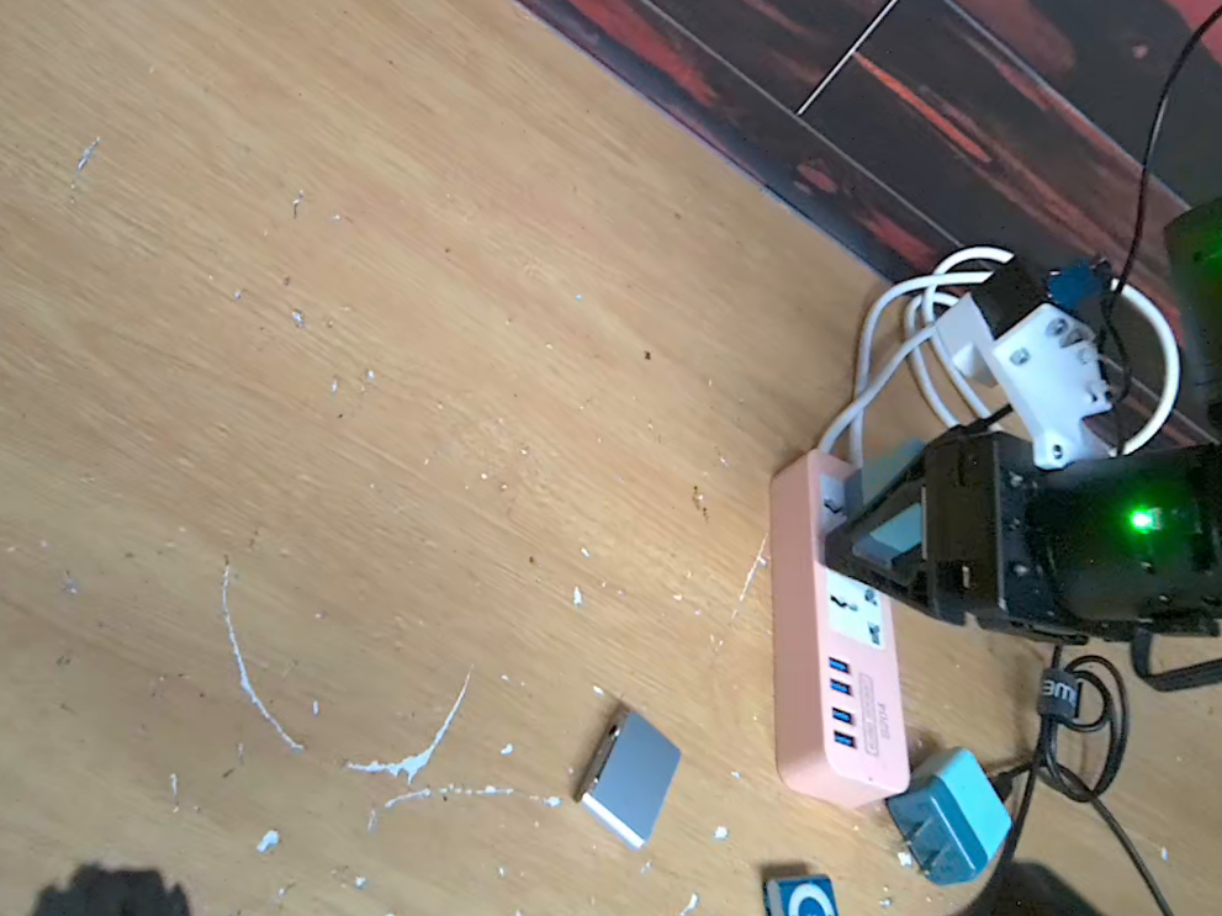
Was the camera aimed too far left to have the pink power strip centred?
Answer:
yes
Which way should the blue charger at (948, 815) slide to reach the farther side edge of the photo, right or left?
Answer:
left
